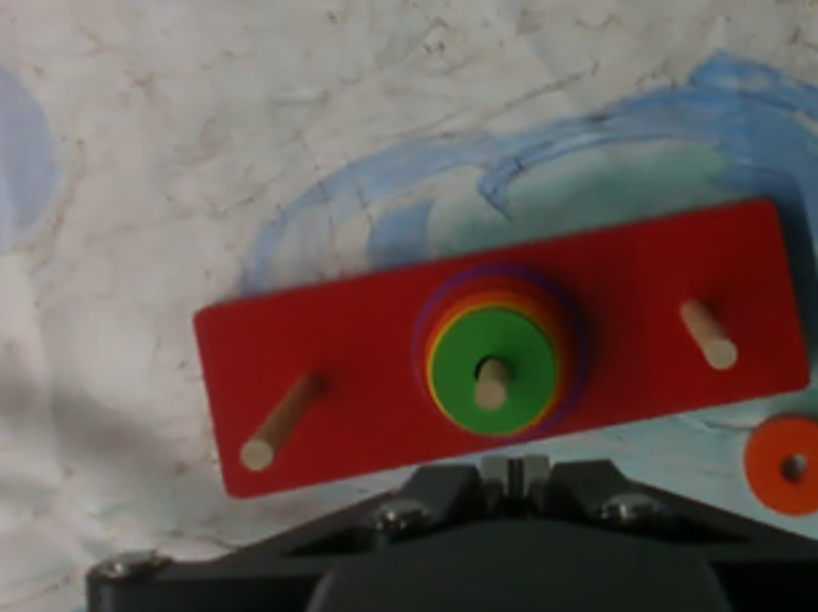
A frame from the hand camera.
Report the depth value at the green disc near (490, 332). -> Depth: 0.33 m.
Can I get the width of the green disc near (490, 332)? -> About 0.03 m, judging by the image.
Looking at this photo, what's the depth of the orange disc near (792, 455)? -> The depth is 0.37 m.
